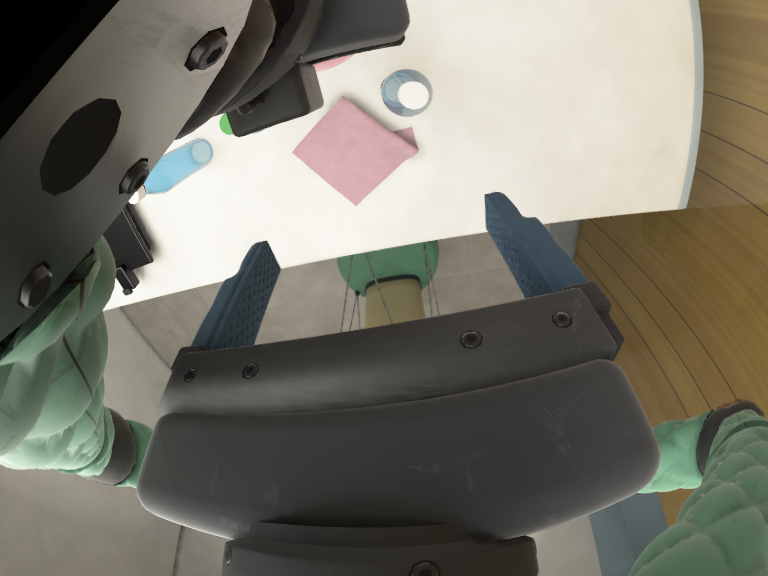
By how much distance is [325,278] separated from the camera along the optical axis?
1.814 meters

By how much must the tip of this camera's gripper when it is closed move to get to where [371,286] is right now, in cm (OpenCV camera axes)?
(-5.8, 2.0, 138.2)

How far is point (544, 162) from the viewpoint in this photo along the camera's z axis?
562 mm

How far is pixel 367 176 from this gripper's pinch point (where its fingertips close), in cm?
48.3

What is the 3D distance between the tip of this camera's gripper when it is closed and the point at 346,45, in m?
0.089

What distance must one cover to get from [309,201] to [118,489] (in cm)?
274.7

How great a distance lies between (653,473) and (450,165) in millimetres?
620

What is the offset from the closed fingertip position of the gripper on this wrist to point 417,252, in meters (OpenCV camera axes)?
(0.165, -0.142, 1.307)

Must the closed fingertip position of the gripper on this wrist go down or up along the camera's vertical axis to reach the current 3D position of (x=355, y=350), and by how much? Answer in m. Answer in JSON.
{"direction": "down", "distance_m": 0.041}

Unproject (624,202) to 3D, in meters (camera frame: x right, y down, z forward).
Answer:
(0.629, -0.224, 0.607)

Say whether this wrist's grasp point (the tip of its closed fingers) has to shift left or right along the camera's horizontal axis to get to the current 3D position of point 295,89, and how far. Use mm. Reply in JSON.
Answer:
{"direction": "left", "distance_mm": 26}

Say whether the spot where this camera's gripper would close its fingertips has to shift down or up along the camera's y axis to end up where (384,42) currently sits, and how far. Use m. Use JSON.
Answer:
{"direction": "up", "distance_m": 0.060}

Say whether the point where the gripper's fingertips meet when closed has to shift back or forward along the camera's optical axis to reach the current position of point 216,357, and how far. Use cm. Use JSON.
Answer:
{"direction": "back", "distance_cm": 7.8}

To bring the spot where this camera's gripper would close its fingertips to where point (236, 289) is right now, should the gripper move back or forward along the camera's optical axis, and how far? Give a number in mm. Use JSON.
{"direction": "back", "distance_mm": 30}

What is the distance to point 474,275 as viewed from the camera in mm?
1818

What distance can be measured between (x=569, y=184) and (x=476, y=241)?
108.4 centimetres

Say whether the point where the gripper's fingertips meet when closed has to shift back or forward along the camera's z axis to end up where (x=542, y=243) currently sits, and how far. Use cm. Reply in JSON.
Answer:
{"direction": "back", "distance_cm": 5.2}

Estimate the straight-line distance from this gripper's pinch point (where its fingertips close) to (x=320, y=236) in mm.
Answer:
550

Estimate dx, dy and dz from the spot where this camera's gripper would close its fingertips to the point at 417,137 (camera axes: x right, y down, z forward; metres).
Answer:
(0.069, -0.263, 0.391)

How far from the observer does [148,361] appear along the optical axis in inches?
85.97
